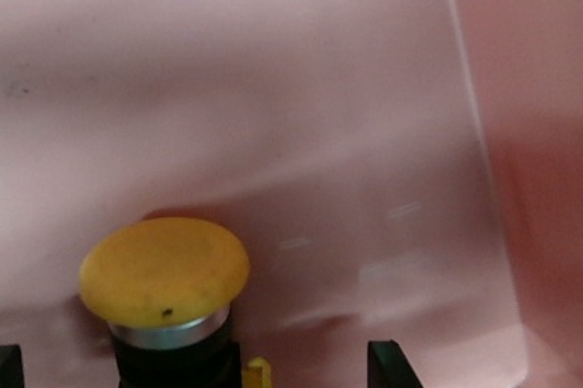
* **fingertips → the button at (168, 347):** 3.2 cm.
